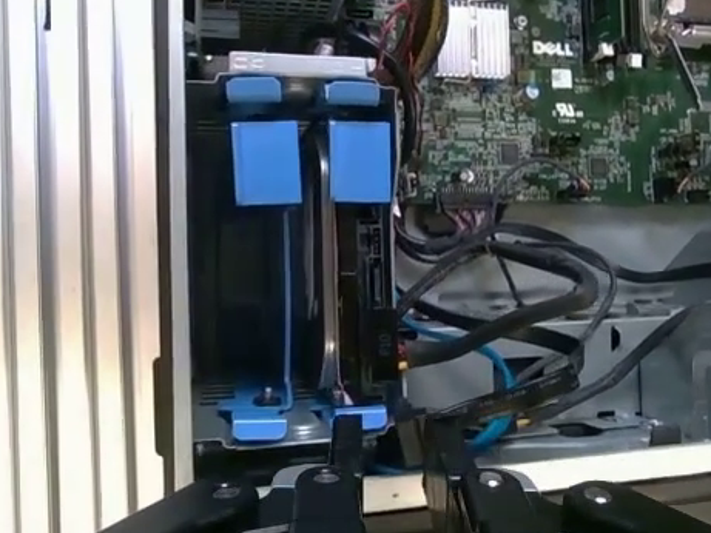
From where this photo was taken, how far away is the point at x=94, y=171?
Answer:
0.330 m
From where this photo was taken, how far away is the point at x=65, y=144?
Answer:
0.327 m
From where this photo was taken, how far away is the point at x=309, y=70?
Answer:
0.193 m
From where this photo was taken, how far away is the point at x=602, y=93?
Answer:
0.369 m
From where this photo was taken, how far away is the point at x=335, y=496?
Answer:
0.105 m
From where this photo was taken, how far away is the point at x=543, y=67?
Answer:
0.360 m
